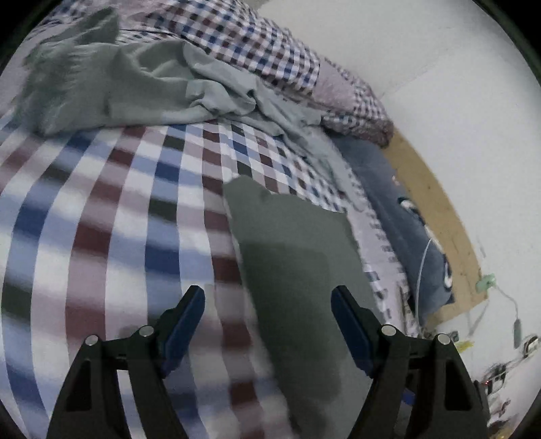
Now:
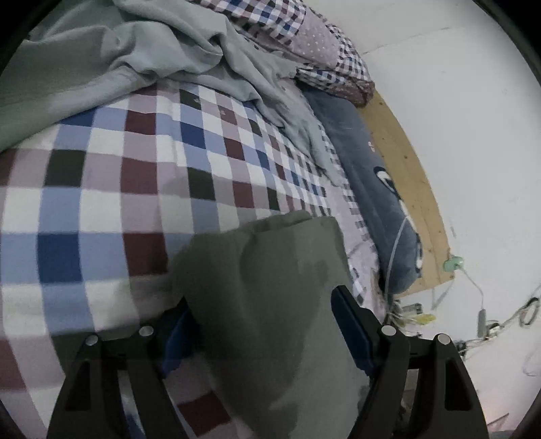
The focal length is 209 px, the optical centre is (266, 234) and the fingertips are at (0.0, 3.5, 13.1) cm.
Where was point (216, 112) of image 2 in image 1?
[254, 139]
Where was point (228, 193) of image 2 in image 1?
[262, 180]
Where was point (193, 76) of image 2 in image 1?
[238, 117]
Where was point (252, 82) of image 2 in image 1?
[277, 122]
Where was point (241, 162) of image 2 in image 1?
[271, 168]
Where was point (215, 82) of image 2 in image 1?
[252, 122]
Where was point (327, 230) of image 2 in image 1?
[333, 220]
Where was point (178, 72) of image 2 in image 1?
[230, 112]
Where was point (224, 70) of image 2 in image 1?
[258, 114]
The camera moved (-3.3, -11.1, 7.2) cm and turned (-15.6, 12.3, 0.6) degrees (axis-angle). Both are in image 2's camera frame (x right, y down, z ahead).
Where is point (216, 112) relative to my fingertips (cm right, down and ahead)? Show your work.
In image 1: (254, 139)
Lens distortion: too large to triangulate
Depth ≈ 18.7 cm
Right of the camera ≈ -5.2 cm
Down from the camera ≈ -12.8 cm
From the fingertips = (right, down, depth) − fingertips = (-5.2, -12.8, 18.7) − (0.0, 3.5, 13.1) = (-5.2, -16.3, 5.6) cm
Would closing now pinch that exact spot? no
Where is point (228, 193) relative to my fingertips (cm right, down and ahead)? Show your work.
In image 1: (262, 180)
Lens distortion: small
Without the rotation = (262, 180) rotated by (15.6, -12.3, -0.6) degrees = (212, 110)
Shift in y = 110 − 193 = -83 px
Pixels from centre = 110 − 234 = -124 px
Depth = (focal length × move down − pixels from centre × move ahead) ÷ shift = (209 × (-11.1) − (-124) × 7.2) ÷ (-83) = (-2319.9 − (-892.8)) ÷ (-83) = -1427.1 ÷ (-83) = 17.2 cm
Right of the camera = (x − centre x) × depth ÷ focal length = (228 − 266) × 17.2 ÷ 209 = -3.1 cm
Down from the camera = (y − centre y) × depth ÷ focal length = (193 − 234) × 17.2 ÷ 209 = -3.4 cm
From the fingertips = (right, down, depth) − fingertips = (-3.1, -3.4, 17.2) − (0.0, 3.5, 13.1) = (-3.1, -6.9, 4.1) cm
Would closing now pinch that exact spot? no
